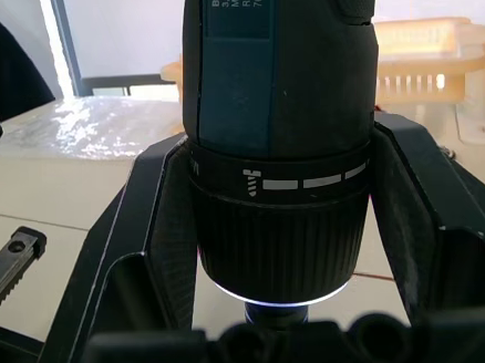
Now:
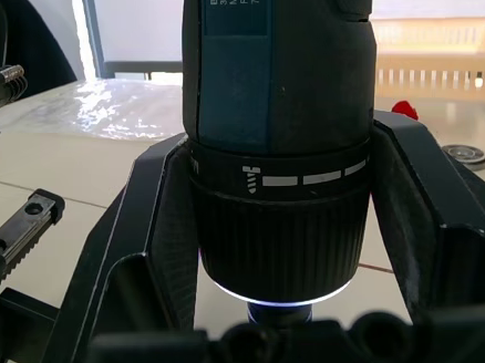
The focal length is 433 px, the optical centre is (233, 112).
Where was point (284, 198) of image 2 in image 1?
moved
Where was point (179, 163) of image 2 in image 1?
on the gripper
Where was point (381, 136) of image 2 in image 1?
on the gripper
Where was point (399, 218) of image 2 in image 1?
on the gripper
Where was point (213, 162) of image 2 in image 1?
on the gripper
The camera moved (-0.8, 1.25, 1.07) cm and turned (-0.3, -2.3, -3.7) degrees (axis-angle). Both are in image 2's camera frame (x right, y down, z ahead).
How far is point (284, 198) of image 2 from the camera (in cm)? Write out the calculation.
Match in image 1: it moved, so can't triangulate
Depth ≈ 8.0 cm
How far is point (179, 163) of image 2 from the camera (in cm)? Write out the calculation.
Match in image 1: it moves with the camera, so can't triangulate
Depth ≈ 8.8 cm
